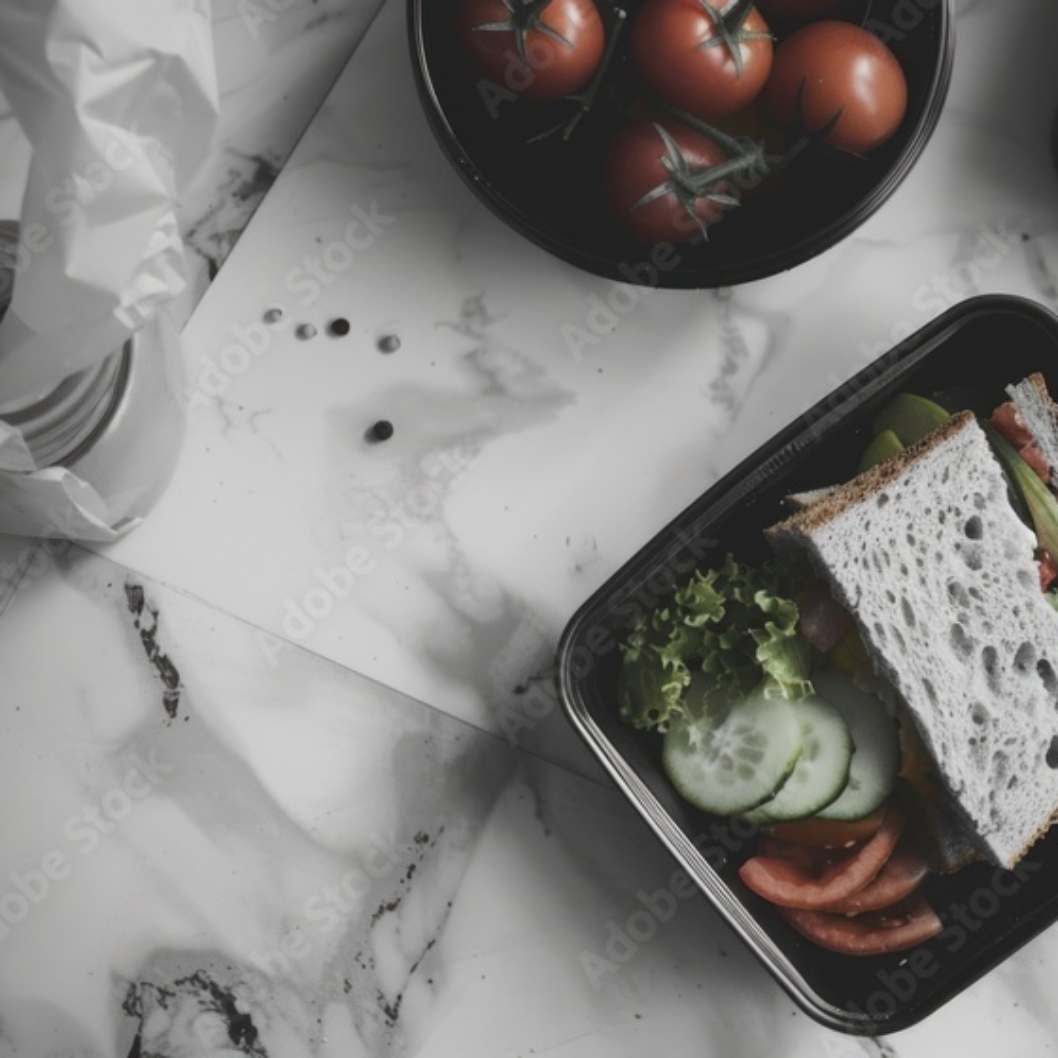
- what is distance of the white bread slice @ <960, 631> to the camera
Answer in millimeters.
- 527 millimetres.
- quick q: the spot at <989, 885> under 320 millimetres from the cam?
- No.
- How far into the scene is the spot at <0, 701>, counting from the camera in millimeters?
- 538 millimetres.
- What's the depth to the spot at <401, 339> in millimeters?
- 554 millimetres.
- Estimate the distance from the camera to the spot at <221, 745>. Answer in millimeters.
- 542 millimetres.
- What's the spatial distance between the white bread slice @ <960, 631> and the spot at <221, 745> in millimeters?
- 221 millimetres.
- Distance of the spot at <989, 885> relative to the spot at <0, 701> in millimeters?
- 297 millimetres.
